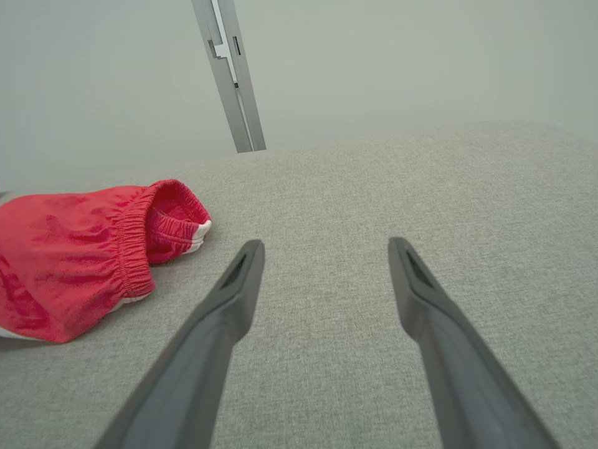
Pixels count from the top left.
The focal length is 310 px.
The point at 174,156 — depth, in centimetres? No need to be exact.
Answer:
80 cm.
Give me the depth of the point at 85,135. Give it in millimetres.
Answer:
770 mm.
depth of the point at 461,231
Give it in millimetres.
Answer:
248 mm.
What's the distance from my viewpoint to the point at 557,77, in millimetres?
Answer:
668 mm.
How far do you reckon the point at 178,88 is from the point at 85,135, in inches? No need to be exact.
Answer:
11 in.
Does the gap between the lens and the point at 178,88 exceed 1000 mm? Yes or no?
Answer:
No.
